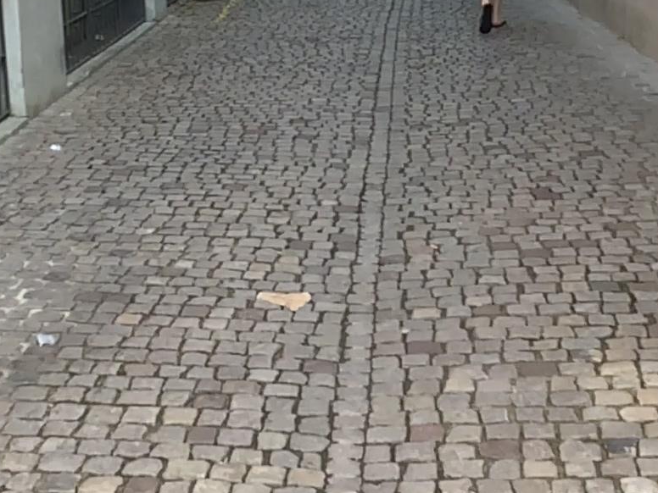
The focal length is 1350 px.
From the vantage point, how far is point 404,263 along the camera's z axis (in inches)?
193

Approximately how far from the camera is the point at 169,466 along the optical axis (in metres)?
3.35

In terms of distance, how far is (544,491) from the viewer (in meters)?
3.19

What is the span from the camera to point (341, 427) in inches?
140

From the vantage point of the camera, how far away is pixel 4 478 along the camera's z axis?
3.27 metres

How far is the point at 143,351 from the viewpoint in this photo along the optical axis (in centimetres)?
408
